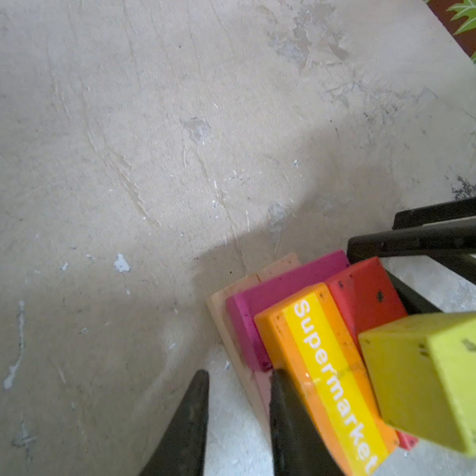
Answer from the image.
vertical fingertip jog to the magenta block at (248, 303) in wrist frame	up by 1.7 centimeters
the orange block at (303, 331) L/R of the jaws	right
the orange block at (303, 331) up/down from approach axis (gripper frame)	up by 1.7 centimeters
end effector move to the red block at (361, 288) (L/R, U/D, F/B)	right by 5.0 centimeters, then up by 2.1 centimeters, then forward by 2.5 centimeters
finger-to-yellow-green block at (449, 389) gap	6.2 centimeters
